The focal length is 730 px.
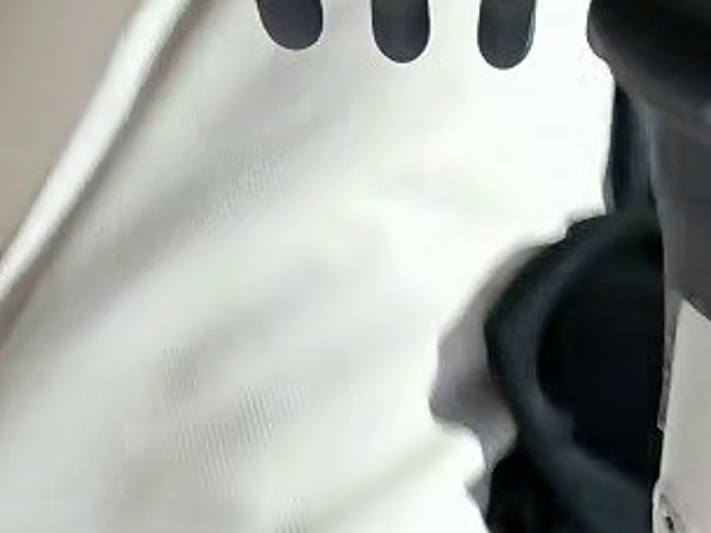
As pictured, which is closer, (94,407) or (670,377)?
(670,377)

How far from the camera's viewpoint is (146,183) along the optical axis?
0.389m

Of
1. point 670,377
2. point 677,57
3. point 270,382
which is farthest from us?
point 270,382

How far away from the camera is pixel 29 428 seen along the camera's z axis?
358 mm

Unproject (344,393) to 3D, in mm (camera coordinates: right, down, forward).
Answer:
(-3, 59, 349)

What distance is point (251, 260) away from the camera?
35.6cm

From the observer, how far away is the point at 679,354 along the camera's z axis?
3.48 inches

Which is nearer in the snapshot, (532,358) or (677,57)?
(677,57)

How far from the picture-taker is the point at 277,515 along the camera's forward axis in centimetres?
33.9

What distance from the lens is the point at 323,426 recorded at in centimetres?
34.6

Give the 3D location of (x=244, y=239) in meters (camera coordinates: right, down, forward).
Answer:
(-0.051, -0.013, 0.358)

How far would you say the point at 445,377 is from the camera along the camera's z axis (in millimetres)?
362

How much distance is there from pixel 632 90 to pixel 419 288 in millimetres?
289

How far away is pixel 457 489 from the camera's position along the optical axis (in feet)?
1.196

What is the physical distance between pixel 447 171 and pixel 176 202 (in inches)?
5.29

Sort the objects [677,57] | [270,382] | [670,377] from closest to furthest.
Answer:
[677,57]
[670,377]
[270,382]

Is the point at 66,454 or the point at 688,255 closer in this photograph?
the point at 688,255

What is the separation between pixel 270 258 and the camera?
0.354 metres

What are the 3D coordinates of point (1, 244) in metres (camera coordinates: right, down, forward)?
(-0.180, -0.013, 0.407)

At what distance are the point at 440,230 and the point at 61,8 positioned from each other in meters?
0.241

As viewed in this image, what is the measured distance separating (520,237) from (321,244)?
4.07 inches

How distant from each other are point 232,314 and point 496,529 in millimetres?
170

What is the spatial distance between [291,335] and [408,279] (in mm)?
60
